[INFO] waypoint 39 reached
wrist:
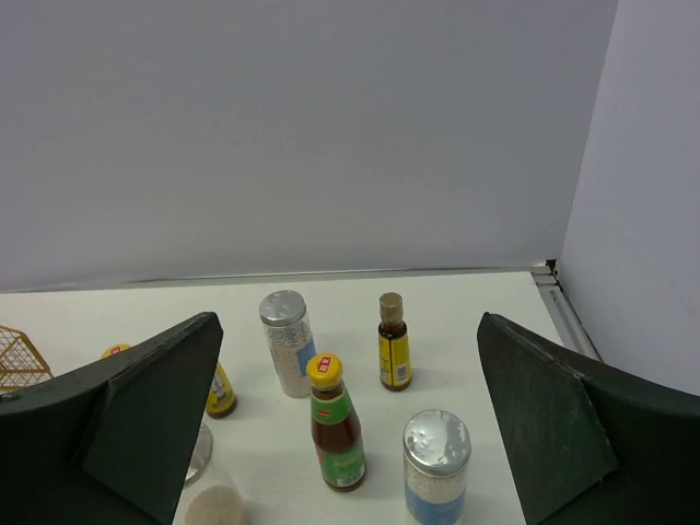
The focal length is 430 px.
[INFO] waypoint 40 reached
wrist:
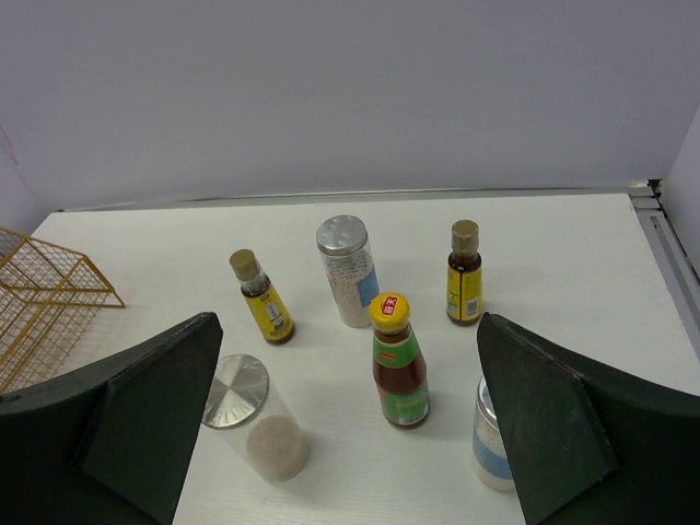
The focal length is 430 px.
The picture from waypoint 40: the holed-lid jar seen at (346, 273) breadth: 2.2 inches
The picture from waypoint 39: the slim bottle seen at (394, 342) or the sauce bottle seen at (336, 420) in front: the sauce bottle
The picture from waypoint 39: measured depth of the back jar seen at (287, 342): 21.2 inches
